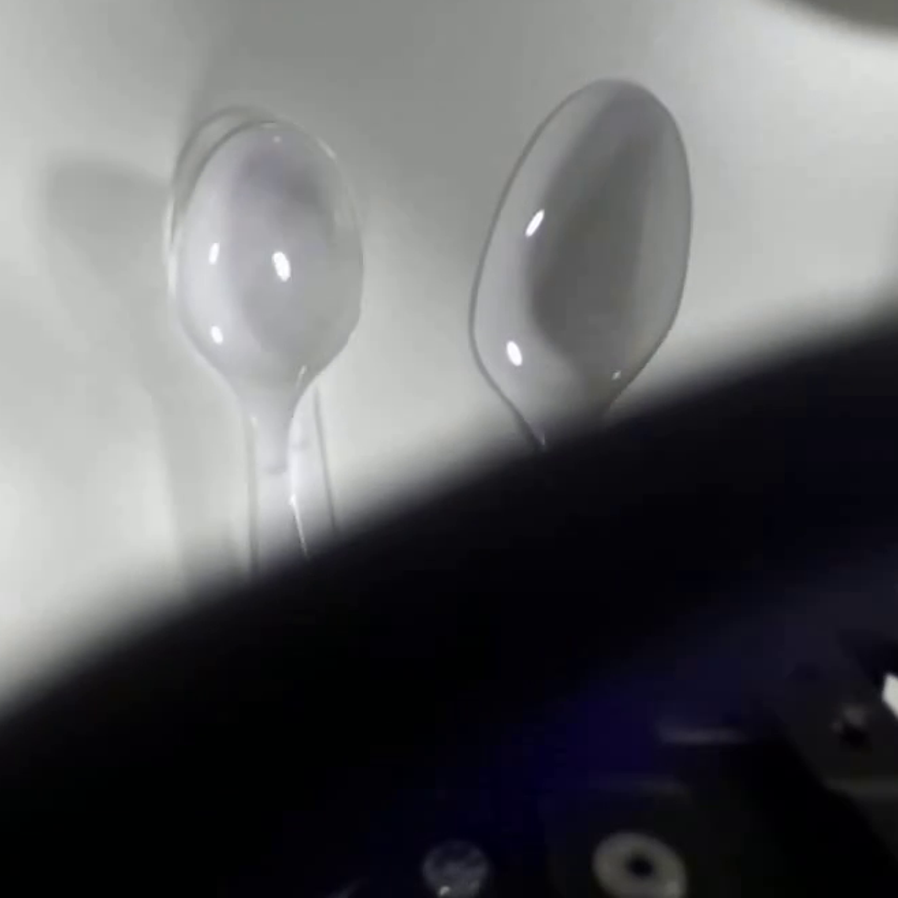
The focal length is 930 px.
**Question:** How long is the spoon at x=583, y=272, measured along its longest visible side?
**Answer:** 8.9 centimetres.

